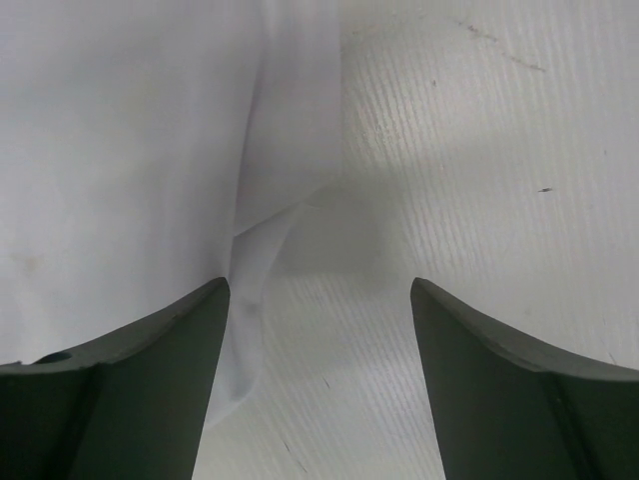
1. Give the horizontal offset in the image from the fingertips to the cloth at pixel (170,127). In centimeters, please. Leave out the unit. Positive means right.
-6.3
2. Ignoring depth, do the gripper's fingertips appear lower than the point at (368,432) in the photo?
no
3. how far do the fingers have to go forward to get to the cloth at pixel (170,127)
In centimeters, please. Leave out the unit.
6.2
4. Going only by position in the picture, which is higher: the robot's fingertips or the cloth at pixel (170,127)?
the cloth at pixel (170,127)
